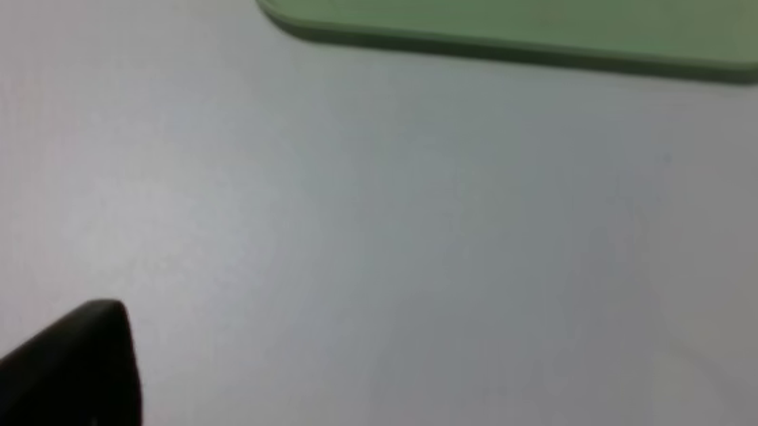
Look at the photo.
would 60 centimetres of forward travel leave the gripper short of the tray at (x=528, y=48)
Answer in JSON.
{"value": false}

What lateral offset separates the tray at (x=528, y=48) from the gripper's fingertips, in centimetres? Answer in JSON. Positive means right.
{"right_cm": 3.7}

